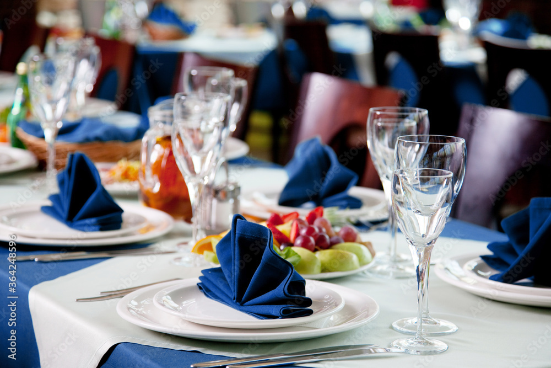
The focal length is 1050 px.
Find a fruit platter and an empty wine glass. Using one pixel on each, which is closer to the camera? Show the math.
Fruit platter: at (309, 245), depth ~ 128.2 cm
Empty wine glass: at (432, 160), depth ~ 110.1 cm
Compare the depths: 110.1 < 128.2
Answer: empty wine glass
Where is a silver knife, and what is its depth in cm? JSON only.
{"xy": [91, 255], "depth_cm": 134.6}
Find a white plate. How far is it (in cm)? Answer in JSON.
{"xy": [183, 327], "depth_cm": 107.7}
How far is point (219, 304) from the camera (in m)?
1.135
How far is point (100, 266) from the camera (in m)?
1.309
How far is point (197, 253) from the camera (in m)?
1.322
